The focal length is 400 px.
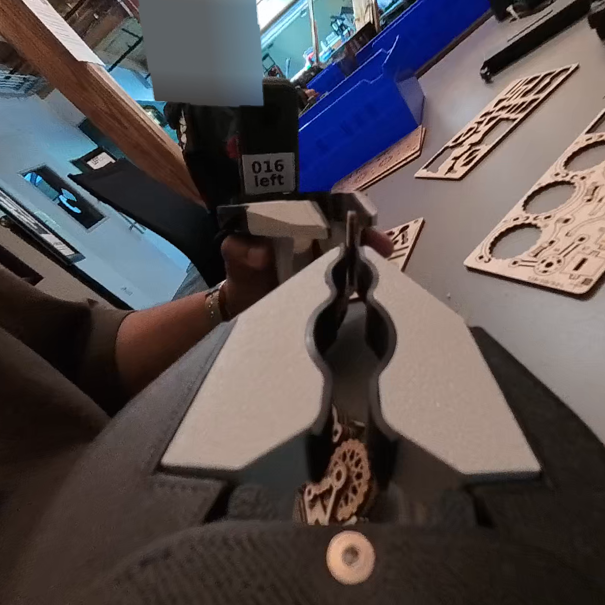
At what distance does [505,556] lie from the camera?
0.160 feet

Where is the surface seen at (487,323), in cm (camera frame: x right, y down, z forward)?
(10.5, 1.2, 20.9)

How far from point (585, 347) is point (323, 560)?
0.536ft

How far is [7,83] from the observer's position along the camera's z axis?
4.967 meters

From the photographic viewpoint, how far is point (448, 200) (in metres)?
0.339

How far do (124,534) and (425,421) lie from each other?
4.9cm

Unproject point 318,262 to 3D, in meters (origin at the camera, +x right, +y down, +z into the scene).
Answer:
(0.006, -0.012, 0.119)

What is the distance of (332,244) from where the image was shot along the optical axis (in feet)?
0.728

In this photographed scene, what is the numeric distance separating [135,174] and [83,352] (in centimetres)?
131.7

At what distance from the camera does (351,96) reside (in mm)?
525

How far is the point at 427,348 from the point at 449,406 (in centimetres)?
1.6

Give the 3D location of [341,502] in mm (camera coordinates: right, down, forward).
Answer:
(19, 88, 179)

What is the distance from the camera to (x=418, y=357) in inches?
3.29

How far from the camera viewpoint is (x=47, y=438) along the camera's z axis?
0.302m

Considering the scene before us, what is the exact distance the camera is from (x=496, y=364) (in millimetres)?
80

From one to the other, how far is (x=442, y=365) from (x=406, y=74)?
25.41 inches

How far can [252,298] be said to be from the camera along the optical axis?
0.302 m
